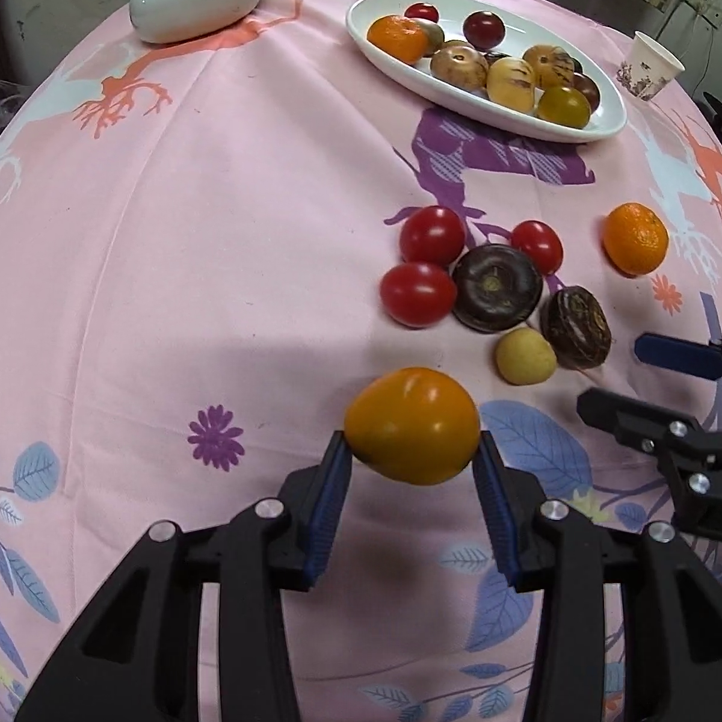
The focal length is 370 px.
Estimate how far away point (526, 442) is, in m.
0.164
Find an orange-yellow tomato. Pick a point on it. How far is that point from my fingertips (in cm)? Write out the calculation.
Where the fingertips would meet: at (409, 442), depth ≈ 13.1 cm
Orange-yellow tomato: at (411, 426), depth ≈ 10.2 cm
Forward = object depth - fingertip depth = 10.2 - 13.1 = -2.9 cm
Right of the fingertips ≈ 0.1 cm
Down from the fingertips ≈ -1.2 cm
Straight-line distance = sqrt(forward^2 + right^2 + down^2) = sqrt((-2.9)^2 + 0.1^2 + (-1.2)^2) = 3.1 cm
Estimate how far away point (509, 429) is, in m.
0.164
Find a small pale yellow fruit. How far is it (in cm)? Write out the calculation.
Pixel: (525, 358)
Opposite edges: (497, 368), (551, 346)
Size in the image = sqrt((551 - 497)^2 + (368 - 346)^2) = 58 px
Actual size ≈ 2.6 cm
Distance from the camera = focal length * actual size / size in the image = 370 * 2.6 / 58 = 16.6 cm
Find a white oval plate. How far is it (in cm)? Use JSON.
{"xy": [609, 119], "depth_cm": 24.2}
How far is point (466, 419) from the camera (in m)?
0.108
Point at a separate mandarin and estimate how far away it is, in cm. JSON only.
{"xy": [636, 236], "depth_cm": 18.7}
